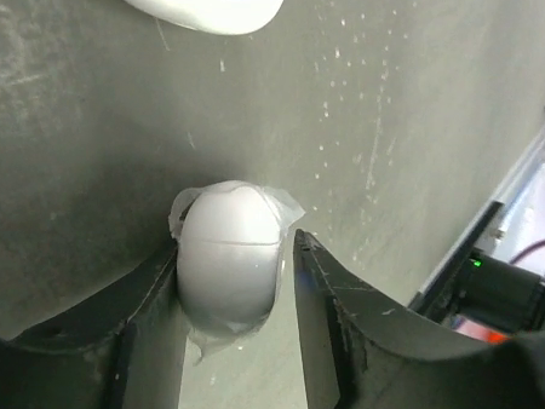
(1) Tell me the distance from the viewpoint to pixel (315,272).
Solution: 4.3 inches
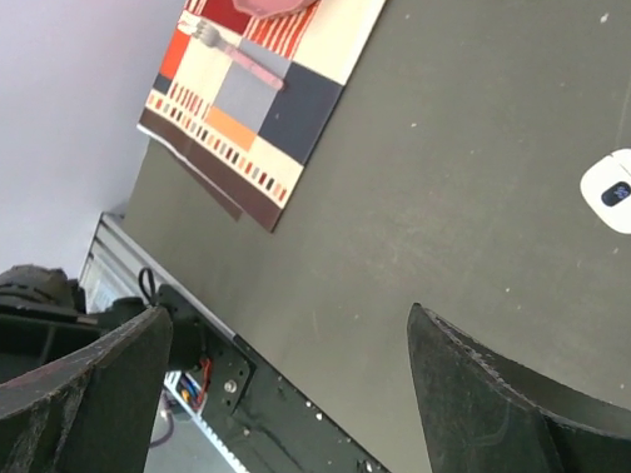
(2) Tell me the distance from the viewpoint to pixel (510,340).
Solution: 15.0 inches
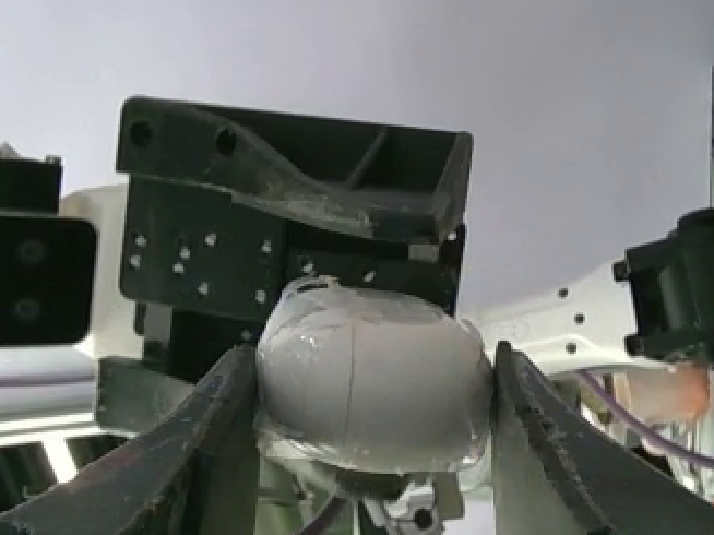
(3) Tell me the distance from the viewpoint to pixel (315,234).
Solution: 9.9 inches
